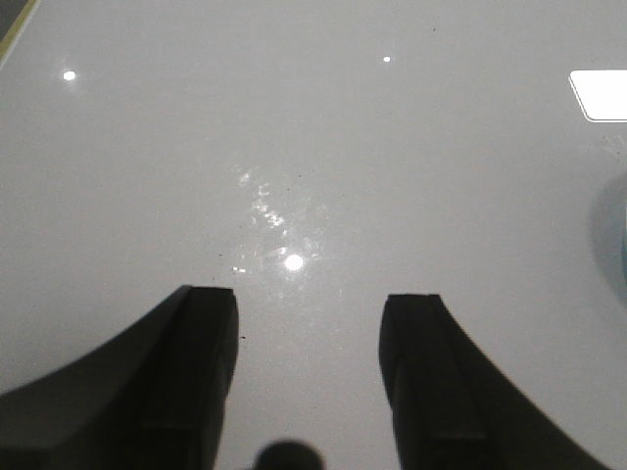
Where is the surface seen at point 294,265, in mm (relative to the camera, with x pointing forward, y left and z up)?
(366, 15, -40)

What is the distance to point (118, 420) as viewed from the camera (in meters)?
0.071

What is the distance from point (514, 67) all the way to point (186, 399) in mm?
507

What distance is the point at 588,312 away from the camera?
1.109 ft

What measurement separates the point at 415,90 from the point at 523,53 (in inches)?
5.12

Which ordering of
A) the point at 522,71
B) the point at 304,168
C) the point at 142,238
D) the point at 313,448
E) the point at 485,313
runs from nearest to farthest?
the point at 313,448, the point at 485,313, the point at 142,238, the point at 304,168, the point at 522,71

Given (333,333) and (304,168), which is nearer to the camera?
(333,333)

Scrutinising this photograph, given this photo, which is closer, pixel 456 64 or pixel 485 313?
pixel 485 313

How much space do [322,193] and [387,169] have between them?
62 mm

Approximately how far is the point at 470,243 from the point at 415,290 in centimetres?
6.2

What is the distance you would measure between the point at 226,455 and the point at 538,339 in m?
0.216

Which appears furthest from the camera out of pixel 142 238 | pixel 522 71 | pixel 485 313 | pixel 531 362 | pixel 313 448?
pixel 522 71

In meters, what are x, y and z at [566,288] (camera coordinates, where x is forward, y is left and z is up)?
(0.349, -0.182, -0.054)

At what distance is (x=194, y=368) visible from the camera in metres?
0.087

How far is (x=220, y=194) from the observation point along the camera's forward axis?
0.410 metres

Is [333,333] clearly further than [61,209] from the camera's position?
No

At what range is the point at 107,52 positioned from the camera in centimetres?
53.2

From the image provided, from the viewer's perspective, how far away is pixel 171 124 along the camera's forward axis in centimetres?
46.2

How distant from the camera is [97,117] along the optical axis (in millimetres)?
472

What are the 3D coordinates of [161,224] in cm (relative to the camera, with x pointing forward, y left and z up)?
(39.2, 12.5, -0.9)

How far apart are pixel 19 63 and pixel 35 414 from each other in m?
0.573

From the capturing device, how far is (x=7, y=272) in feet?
1.217

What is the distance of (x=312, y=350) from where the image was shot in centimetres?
32.7
